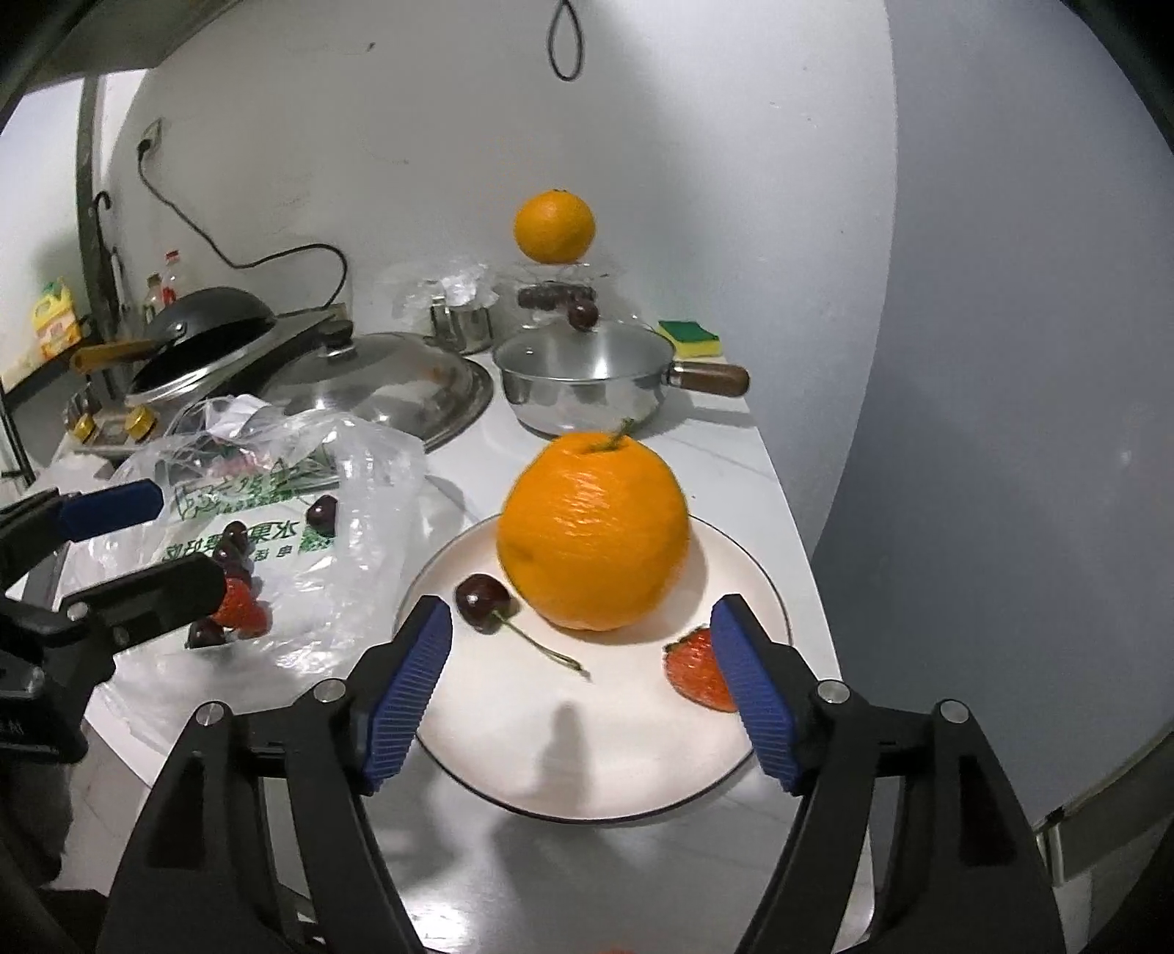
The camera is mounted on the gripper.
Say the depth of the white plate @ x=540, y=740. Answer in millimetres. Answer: 175mm
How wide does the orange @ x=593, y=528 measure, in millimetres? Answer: 83mm
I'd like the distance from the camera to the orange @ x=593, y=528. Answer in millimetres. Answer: 179mm
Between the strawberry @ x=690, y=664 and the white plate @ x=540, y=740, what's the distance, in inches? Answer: 2.9in
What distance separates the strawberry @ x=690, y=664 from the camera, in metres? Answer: 0.175m
